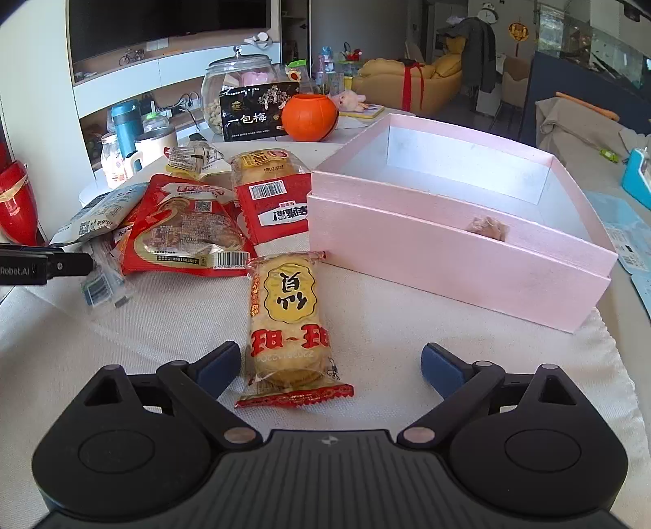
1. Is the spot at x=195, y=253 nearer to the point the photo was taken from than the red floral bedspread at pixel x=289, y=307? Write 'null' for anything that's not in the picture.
null
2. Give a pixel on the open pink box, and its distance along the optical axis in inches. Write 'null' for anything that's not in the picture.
x=448, y=252, 7 inches
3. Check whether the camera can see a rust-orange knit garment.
no
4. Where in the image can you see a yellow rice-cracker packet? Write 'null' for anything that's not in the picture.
x=289, y=321
